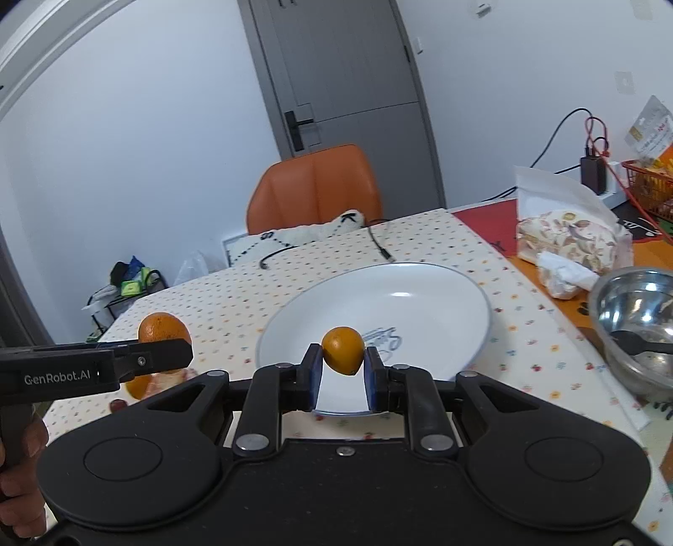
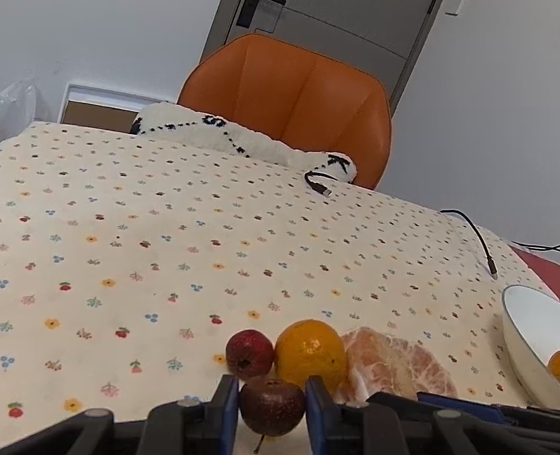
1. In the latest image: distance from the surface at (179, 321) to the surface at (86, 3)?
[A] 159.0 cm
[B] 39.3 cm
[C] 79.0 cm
A
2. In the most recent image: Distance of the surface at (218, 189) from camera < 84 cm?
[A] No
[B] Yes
B
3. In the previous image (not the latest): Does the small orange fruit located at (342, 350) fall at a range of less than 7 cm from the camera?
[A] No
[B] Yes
A
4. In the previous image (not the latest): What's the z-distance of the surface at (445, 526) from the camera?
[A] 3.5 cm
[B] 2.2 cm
A
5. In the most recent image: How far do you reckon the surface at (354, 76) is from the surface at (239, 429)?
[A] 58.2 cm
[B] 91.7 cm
B
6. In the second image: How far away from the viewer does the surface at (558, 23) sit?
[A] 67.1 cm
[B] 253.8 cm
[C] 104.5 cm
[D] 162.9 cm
C
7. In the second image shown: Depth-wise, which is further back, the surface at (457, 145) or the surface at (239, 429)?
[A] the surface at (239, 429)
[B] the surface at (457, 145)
B
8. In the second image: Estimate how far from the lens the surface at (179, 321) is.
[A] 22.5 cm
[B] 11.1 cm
A
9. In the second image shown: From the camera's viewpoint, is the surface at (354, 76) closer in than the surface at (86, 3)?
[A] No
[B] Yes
B
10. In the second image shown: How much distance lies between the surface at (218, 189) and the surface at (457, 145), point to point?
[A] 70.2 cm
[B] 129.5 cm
B
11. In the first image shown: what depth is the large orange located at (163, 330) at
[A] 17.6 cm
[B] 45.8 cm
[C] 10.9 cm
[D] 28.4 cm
A
